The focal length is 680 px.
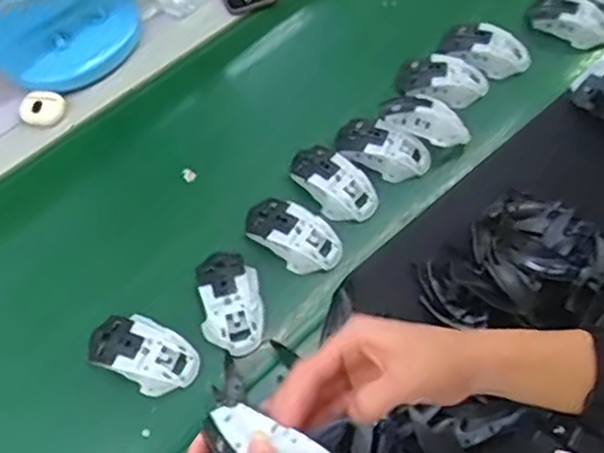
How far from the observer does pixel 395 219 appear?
2.727ft

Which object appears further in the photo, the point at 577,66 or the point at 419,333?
the point at 577,66

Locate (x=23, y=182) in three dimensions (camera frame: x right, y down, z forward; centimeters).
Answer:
(-33.8, -5.4, 83.1)

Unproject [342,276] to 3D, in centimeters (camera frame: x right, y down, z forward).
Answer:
(4.6, 5.7, 76.7)

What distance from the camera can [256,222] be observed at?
790 mm

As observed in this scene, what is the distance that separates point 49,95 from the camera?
85.6 centimetres

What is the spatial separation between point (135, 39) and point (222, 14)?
0.13 metres

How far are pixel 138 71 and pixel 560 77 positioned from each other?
64.5 cm

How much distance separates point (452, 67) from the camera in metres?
0.89

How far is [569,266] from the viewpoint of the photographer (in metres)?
0.74

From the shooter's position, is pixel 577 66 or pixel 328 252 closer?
pixel 328 252

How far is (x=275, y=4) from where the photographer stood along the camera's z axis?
0.99 m

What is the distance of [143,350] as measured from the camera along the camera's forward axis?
0.70m

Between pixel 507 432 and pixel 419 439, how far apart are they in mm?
87

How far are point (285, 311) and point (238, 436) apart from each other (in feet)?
0.97

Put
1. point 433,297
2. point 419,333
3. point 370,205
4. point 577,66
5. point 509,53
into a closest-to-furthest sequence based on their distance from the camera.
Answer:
point 419,333 < point 433,297 < point 370,205 < point 509,53 < point 577,66

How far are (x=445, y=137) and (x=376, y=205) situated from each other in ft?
0.40

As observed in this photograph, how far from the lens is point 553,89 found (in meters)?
1.08

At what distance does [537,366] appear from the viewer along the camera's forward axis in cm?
45.4

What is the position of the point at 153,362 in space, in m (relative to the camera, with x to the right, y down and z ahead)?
(-0.152, 0.139, 0.702)

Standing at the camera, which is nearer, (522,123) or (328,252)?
(328,252)

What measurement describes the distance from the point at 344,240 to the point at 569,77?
20.22 inches

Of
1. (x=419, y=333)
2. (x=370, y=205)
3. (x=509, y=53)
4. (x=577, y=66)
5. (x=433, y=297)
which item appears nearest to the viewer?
(x=419, y=333)
